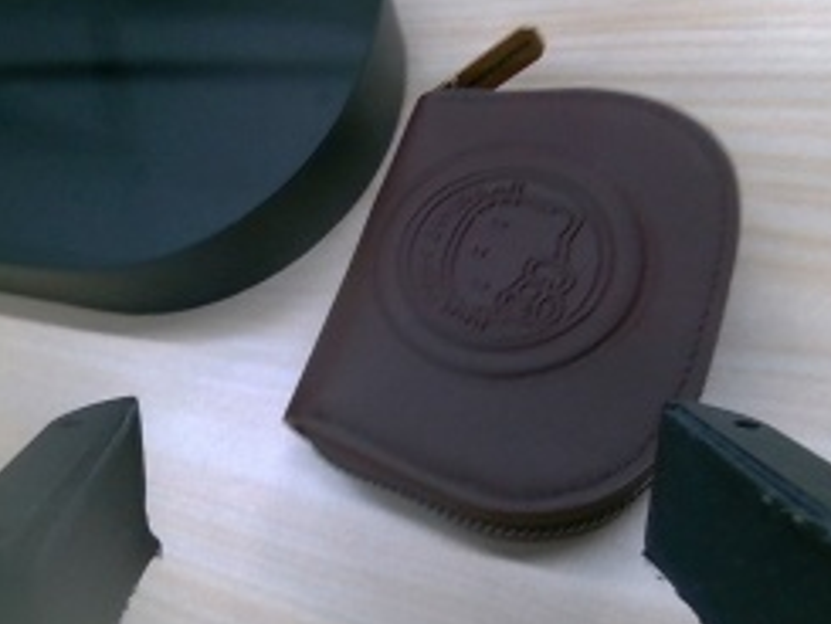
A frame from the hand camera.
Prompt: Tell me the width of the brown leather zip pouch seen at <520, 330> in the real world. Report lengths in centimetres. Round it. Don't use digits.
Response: Eight centimetres.

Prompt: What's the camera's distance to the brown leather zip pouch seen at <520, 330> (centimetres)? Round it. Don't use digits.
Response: Sixteen centimetres.

